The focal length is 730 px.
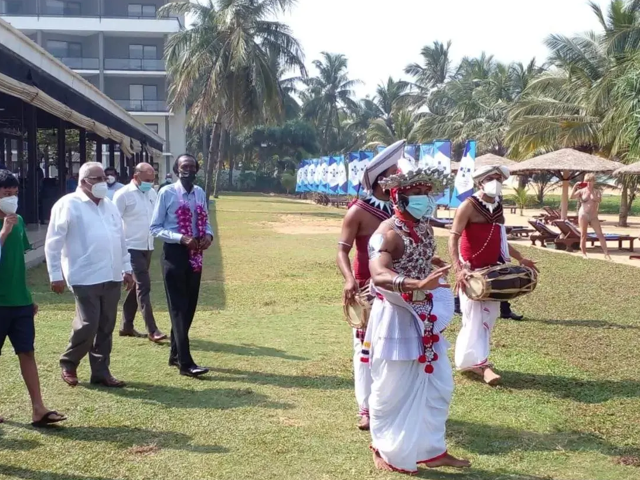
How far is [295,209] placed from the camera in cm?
3941

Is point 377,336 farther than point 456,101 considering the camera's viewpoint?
No

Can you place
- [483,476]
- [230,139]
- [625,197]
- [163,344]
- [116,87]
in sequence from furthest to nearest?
[230,139] → [116,87] → [625,197] → [163,344] → [483,476]

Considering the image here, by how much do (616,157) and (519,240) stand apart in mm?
8003

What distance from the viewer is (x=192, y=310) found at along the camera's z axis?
6281mm

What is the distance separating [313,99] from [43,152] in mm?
42098

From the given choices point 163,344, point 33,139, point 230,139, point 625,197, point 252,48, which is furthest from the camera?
point 230,139

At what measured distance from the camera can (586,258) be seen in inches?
627

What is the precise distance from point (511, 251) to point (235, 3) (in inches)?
1226

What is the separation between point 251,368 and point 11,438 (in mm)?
2394

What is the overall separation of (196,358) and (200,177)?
55340 mm

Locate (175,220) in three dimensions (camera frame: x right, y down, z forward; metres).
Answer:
(-1.23, -0.16, 6.18)

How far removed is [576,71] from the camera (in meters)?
29.9

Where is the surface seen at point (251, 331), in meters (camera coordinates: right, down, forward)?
(-0.79, 1.04, 8.30)

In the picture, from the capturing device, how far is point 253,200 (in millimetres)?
51964

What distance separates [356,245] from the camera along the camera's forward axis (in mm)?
5104

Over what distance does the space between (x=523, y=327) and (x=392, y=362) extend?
15.9 ft

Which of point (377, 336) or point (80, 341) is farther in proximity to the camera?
point (80, 341)

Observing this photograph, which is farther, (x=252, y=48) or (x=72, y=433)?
(x=252, y=48)

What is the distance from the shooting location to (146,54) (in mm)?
50311

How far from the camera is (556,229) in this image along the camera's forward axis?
2428 cm

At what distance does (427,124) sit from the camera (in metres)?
50.7

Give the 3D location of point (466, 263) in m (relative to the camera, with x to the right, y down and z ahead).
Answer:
(1.28, 0.21, 6.41)
